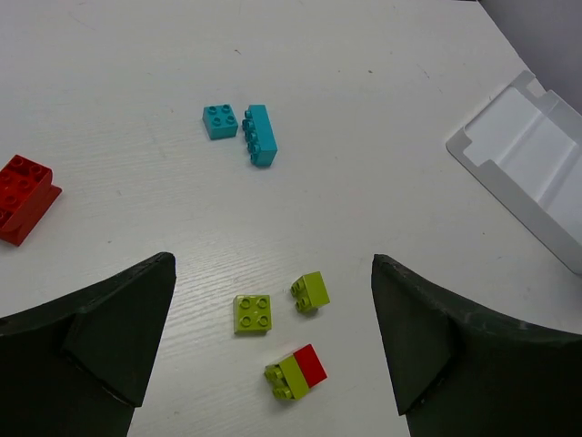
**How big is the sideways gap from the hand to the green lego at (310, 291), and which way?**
right: 29 mm

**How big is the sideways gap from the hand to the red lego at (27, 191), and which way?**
left: 207 mm

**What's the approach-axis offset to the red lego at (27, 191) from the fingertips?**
about 120 mm

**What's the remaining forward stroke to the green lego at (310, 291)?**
about 80 mm

